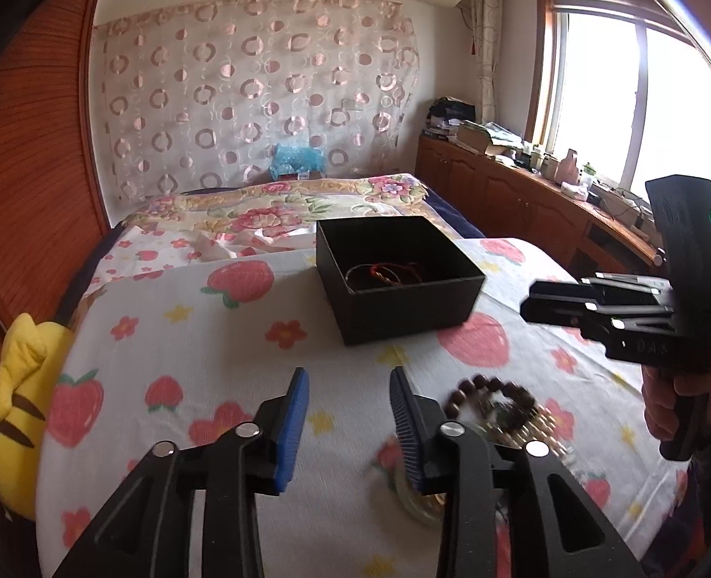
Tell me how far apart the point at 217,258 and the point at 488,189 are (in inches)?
60.00

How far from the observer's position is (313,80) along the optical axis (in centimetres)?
157.7

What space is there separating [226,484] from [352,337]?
7.18 inches

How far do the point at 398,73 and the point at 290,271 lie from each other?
2.11 m

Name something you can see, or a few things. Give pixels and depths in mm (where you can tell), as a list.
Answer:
- square black cardboard box [400, 278]
- strawberry-print blanket [211, 341]: 226 mm

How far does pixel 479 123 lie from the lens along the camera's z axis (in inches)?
68.24

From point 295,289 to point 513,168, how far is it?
163.7cm

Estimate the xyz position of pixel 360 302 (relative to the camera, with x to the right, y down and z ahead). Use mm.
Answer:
(4, 10, 208)

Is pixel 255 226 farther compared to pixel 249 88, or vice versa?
pixel 249 88

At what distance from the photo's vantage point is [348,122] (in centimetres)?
183.8

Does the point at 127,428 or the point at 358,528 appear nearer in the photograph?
the point at 358,528

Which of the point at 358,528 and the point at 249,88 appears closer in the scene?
the point at 358,528

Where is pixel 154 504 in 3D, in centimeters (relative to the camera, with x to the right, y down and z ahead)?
(-4.5, 4.8, 3.9)

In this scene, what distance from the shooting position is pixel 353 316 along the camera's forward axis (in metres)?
0.21

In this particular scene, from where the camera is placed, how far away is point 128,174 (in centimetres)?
143.7

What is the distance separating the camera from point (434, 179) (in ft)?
6.66

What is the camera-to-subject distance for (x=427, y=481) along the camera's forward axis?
0.06 metres

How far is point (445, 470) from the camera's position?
61mm
